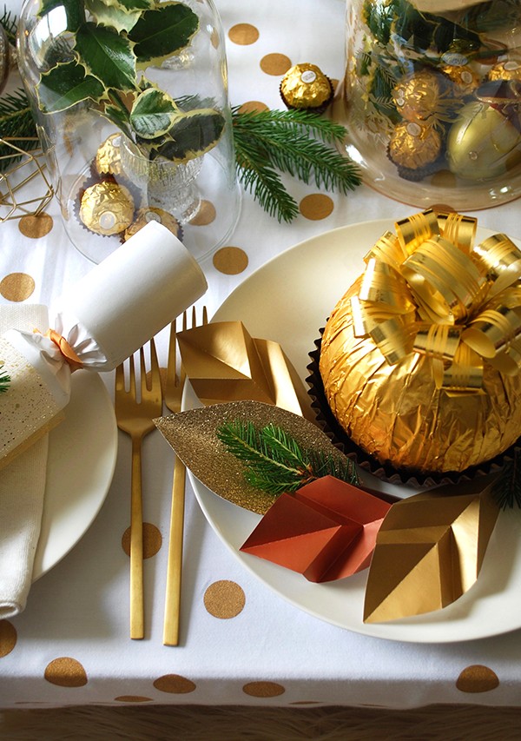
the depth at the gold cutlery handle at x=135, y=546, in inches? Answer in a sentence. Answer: The depth of the gold cutlery handle at x=135, y=546 is 24.1 inches.
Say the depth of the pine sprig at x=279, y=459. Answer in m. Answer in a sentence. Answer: In this image, the depth of the pine sprig at x=279, y=459 is roughly 0.601 meters.
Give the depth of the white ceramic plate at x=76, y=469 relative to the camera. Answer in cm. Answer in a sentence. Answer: Looking through the camera, the white ceramic plate at x=76, y=469 is about 62.0 centimeters away.
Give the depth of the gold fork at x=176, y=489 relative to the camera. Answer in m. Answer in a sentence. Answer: The camera sees the gold fork at x=176, y=489 at a depth of 0.628 meters.
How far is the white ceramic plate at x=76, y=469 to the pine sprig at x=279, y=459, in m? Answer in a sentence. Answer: Measured point to point, the white ceramic plate at x=76, y=469 and the pine sprig at x=279, y=459 are 0.109 meters apart.
